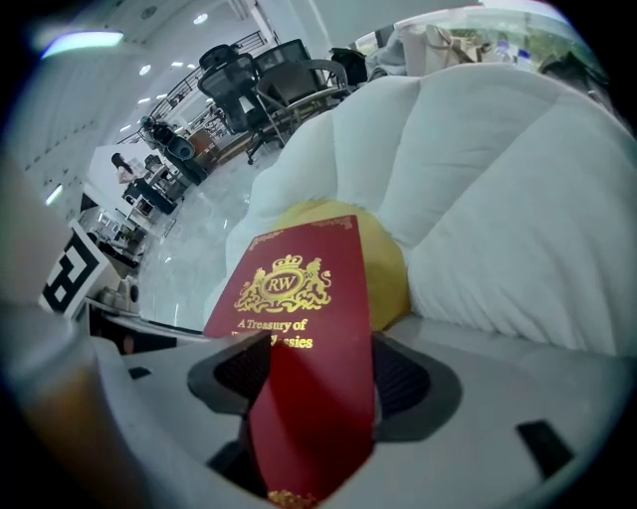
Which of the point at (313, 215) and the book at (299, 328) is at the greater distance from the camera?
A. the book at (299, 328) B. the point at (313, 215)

B

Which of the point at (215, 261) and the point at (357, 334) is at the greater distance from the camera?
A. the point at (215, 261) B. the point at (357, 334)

A

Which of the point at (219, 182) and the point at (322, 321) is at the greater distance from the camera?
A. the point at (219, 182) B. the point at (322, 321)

A

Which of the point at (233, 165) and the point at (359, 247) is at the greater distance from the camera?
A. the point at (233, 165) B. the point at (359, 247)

A

